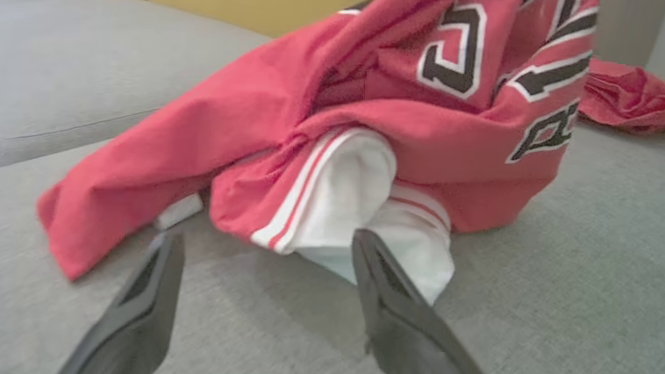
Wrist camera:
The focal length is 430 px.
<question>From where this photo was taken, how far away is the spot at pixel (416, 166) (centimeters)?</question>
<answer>19.0 cm</answer>
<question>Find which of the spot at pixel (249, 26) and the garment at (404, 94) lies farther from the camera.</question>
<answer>the spot at pixel (249, 26)</answer>
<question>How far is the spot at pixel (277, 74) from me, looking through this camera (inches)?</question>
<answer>7.9 in</answer>
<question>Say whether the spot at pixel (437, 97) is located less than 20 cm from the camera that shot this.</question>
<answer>yes</answer>
